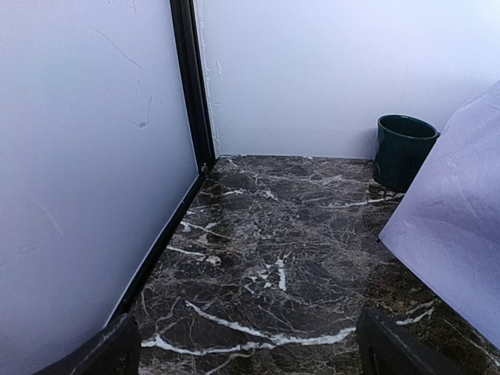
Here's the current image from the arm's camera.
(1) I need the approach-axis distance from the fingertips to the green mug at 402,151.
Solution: 23.0 cm
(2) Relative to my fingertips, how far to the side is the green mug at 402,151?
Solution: Right: 19.9 cm
